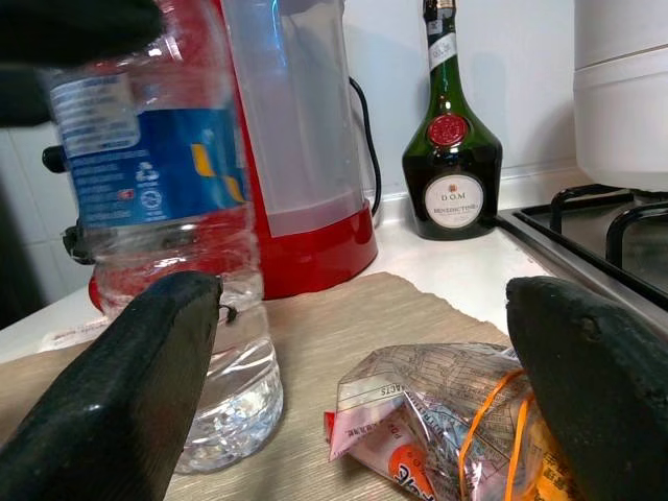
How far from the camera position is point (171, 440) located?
73mm

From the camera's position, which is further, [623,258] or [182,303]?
[623,258]

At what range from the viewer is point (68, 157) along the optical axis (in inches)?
5.18

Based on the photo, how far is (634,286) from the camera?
0.258 m

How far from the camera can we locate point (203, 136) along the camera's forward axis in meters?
0.135

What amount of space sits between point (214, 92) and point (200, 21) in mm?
22

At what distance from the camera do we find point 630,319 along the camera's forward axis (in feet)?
0.226

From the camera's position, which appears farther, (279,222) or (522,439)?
(279,222)

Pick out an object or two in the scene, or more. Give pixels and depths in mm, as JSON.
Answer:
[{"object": "crumpled snack bag", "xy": [437, 416], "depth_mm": 115}, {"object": "bottle", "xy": [172, 209], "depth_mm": 134}]

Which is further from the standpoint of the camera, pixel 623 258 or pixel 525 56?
pixel 525 56

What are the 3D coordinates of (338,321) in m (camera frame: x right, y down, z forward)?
(0.004, 0.051, 0.288)

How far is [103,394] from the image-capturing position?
0.056 meters

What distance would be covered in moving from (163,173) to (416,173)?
34.0cm

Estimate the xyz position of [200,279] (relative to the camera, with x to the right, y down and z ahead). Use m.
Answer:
(-0.027, 0.007, 0.087)

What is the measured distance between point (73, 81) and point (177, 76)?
29mm

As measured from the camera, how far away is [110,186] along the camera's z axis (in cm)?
12.9

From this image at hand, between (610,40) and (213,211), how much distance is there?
334 mm

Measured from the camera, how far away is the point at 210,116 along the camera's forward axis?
13.7 cm
